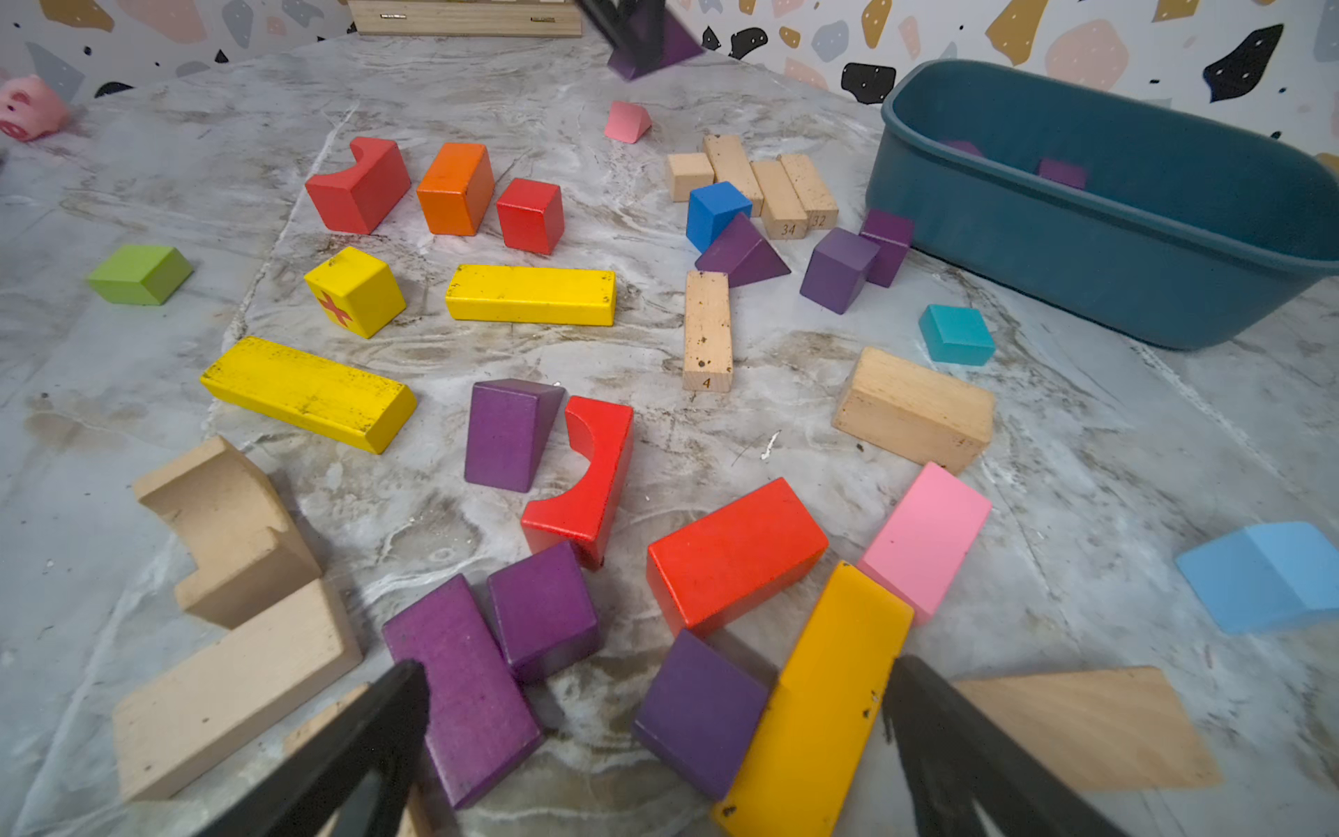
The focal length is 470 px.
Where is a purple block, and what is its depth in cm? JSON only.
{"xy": [541, 600], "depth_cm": 14.8}
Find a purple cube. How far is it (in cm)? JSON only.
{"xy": [704, 704], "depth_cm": 13.3}
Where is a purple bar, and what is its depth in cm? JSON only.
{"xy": [485, 734], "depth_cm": 14.0}
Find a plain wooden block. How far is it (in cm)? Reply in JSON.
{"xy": [913, 411], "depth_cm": 20.3}
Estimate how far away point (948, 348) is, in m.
0.256
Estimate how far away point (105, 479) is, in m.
0.199
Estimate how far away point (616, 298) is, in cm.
27.1
